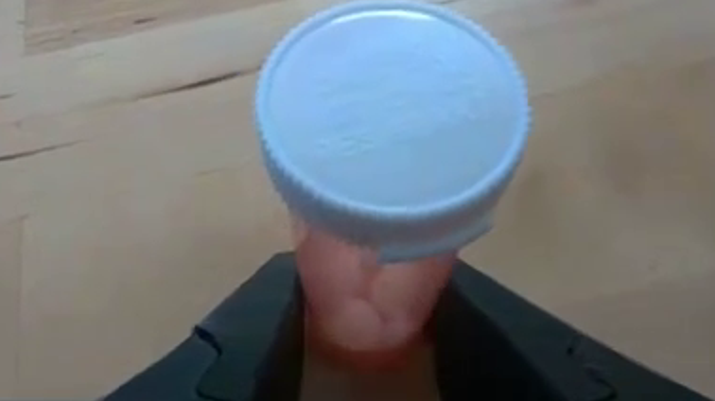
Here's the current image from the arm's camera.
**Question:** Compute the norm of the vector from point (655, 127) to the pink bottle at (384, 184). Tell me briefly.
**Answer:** Just about 0.093 m.

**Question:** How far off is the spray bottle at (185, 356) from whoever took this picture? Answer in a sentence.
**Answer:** This image doesn't seem to have a spray bottle in it.

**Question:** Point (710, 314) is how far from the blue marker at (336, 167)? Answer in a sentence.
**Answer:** I'd need a view that shows the blue marker, and this one doesn't.

